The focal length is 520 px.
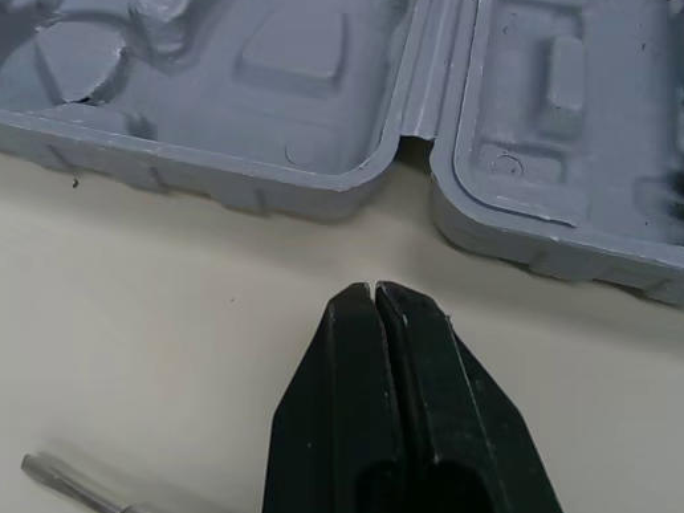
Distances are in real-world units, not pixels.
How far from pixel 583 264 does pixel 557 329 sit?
0.016 metres

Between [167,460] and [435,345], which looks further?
[167,460]

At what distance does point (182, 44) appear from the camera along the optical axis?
15.2 cm

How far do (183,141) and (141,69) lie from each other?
3.0 centimetres

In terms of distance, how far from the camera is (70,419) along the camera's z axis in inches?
4.40

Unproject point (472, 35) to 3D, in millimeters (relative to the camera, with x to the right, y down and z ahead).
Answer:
(33, -56, 132)

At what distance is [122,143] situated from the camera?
11.7 cm

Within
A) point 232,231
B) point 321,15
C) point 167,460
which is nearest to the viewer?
point 167,460

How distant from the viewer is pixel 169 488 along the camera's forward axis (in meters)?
0.106

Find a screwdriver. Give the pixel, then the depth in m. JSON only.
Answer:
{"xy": [102, 507], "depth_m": 0.104}

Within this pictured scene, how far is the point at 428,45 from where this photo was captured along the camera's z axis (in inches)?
5.15

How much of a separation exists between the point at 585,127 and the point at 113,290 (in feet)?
0.405

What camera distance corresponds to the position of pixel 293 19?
15.8 cm

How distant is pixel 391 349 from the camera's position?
2.92 inches

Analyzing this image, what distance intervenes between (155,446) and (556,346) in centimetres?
8.9

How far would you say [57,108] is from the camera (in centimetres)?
13.6

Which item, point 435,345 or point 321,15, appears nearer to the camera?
point 435,345

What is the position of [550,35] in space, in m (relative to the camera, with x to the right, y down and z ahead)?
(0.058, -0.062, 0.145)
